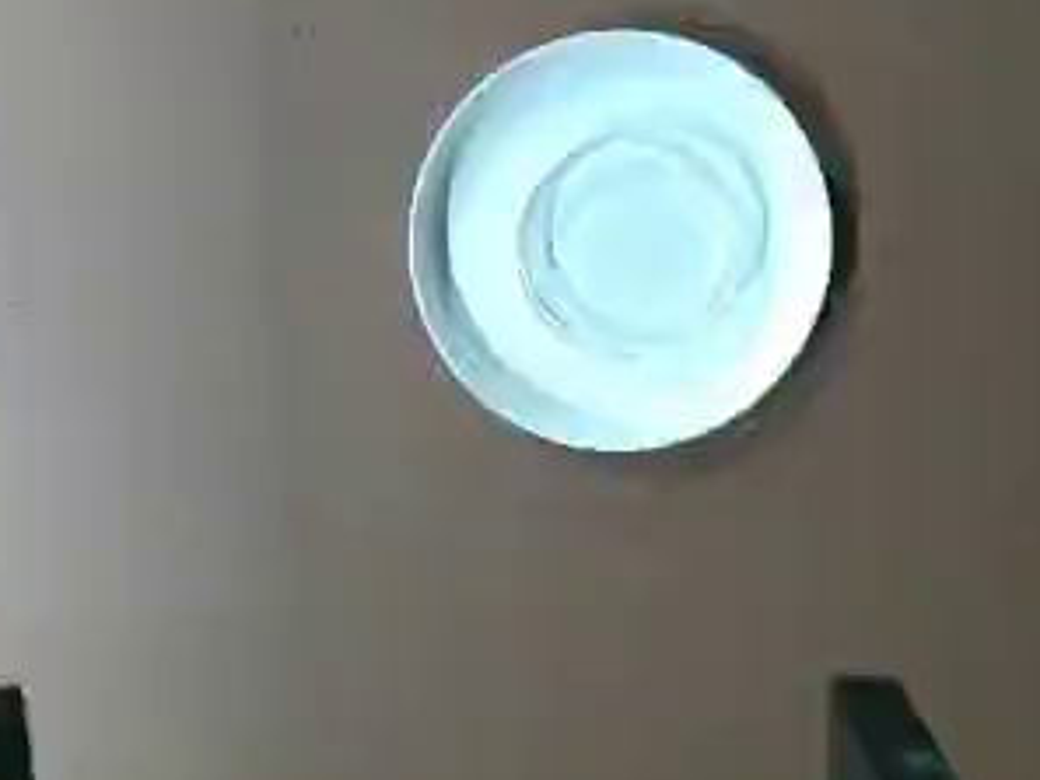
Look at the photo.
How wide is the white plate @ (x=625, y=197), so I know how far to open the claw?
184 mm
